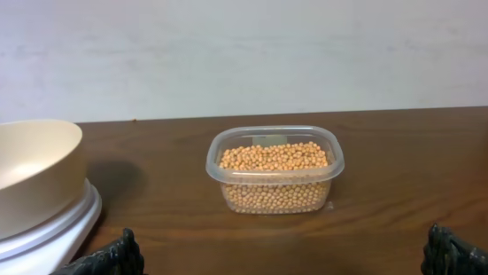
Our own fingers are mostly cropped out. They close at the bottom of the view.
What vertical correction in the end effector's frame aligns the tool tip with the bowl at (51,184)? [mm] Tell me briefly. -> Go 63 millimetres down.
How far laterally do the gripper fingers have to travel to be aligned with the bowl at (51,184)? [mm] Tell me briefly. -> 215 millimetres left.
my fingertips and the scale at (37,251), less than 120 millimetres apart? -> no
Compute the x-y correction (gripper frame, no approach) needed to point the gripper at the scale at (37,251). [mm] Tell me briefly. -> Move the gripper 236 millimetres left and 127 millimetres down.
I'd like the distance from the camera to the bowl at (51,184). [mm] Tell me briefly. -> The depth is 269 millimetres.
